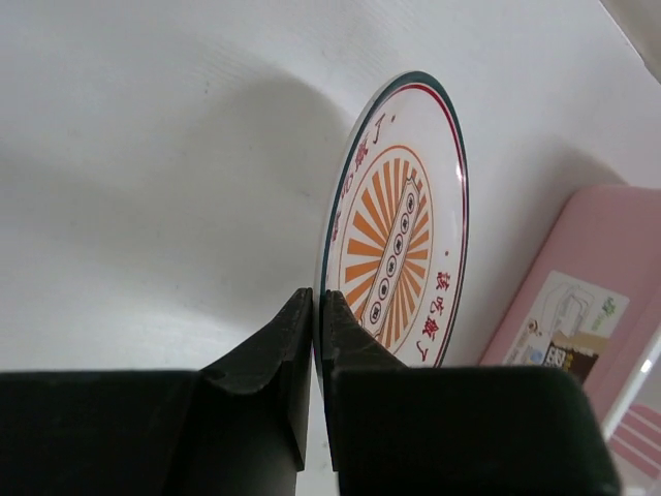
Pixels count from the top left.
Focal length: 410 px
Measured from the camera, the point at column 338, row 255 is 6 in away.
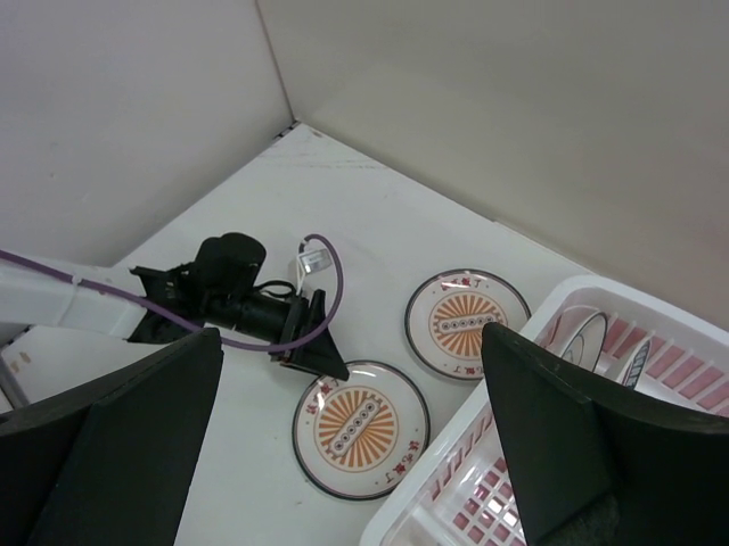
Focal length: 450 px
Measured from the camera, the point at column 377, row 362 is 25 in away.
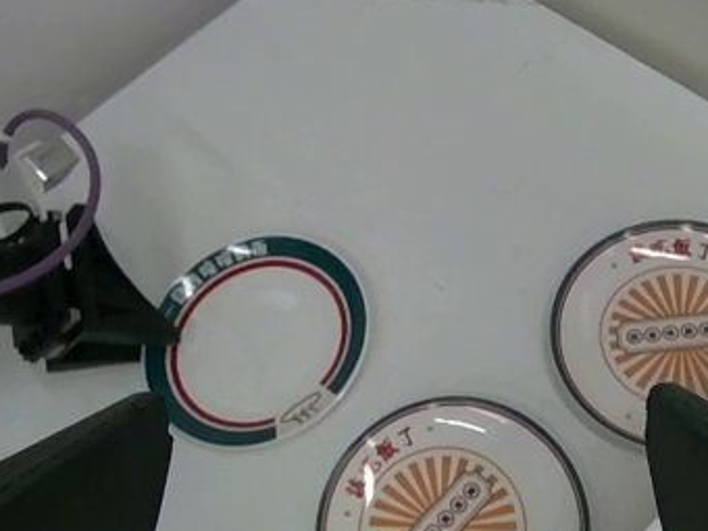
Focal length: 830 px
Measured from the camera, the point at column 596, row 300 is 23 in away.
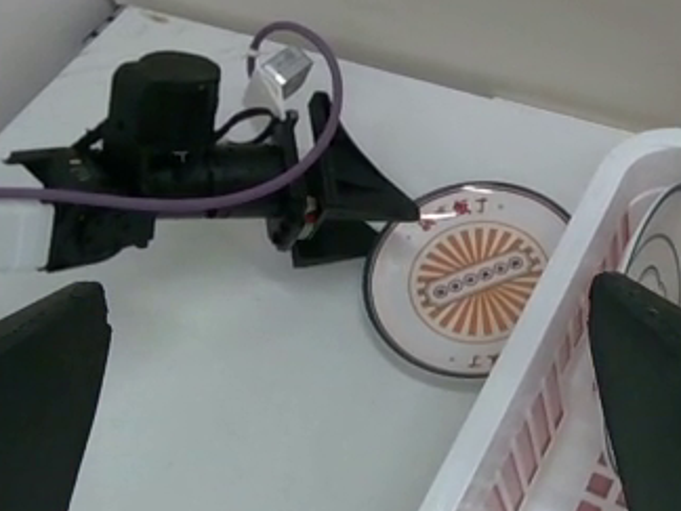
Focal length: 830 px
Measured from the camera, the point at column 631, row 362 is 5 in away.
